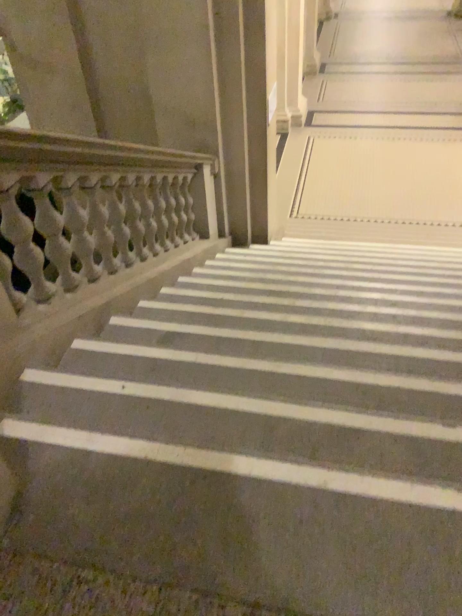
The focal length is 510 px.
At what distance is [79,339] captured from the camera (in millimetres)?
2170

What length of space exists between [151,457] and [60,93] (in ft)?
12.6

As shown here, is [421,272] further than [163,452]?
Yes

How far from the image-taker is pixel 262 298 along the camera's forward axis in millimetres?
3051

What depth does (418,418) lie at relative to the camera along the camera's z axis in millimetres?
1625

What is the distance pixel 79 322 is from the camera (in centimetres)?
222

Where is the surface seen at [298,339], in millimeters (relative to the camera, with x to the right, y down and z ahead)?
(318, 176, 2371)

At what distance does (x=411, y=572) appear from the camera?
43.3 inches

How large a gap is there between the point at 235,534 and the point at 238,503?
76mm

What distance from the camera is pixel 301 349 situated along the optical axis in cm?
225

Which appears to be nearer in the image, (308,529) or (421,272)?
(308,529)

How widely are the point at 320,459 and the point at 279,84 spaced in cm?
423

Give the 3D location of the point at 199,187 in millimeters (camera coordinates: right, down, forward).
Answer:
(-245, -921, 4133)

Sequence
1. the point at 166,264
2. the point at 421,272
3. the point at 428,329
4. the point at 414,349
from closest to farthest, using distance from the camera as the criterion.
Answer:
the point at 414,349
the point at 428,329
the point at 166,264
the point at 421,272

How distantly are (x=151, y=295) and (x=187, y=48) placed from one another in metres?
2.09

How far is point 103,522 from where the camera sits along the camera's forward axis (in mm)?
1228

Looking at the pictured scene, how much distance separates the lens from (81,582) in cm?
113

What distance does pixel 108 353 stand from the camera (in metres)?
2.08

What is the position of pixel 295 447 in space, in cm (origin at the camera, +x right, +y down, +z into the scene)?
(18, 39, 136)

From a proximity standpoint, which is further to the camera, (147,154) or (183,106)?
(183,106)

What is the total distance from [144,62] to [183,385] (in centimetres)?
308

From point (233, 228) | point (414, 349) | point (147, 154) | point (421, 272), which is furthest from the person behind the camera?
point (233, 228)

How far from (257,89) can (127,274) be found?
7.65 ft
